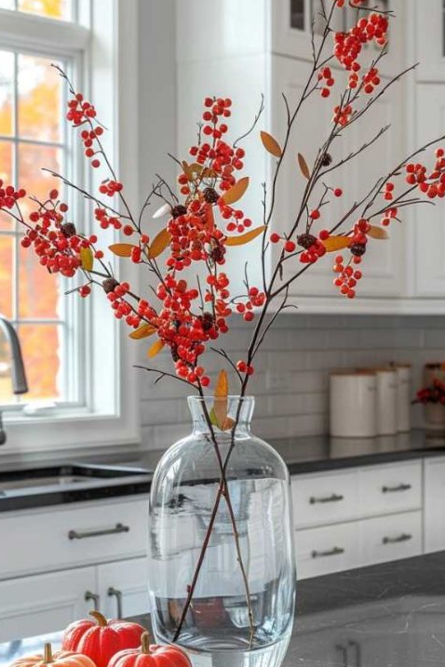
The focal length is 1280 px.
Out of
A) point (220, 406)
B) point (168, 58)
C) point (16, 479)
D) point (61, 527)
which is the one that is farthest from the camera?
point (168, 58)

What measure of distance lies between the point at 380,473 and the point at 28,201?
57.1 inches

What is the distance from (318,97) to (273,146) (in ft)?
10.3

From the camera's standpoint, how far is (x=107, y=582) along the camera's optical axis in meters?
3.22

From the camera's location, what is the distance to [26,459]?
153 inches

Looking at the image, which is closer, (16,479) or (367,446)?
(16,479)

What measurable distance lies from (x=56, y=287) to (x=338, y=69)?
1.23 meters

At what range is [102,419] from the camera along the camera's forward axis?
4129 millimetres

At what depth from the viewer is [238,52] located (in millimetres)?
4215

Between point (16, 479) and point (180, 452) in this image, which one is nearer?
point (180, 452)

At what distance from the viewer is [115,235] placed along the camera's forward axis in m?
4.14

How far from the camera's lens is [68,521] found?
313cm

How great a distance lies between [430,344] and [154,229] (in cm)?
153

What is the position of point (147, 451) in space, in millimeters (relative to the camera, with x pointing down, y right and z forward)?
(398, -252, 4288)

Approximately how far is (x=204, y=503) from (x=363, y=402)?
11.5ft

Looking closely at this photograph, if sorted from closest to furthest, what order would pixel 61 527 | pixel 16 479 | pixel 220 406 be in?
pixel 220 406 < pixel 61 527 < pixel 16 479

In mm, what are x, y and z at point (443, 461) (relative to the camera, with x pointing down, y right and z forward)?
(443, 762, 4405)

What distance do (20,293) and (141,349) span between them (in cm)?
45

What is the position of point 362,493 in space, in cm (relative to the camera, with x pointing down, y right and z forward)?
(51, 45, 407)

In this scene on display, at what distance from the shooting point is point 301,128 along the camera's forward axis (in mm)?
4225

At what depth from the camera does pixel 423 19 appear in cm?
464

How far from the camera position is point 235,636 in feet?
4.41

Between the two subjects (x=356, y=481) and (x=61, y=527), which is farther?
(x=356, y=481)
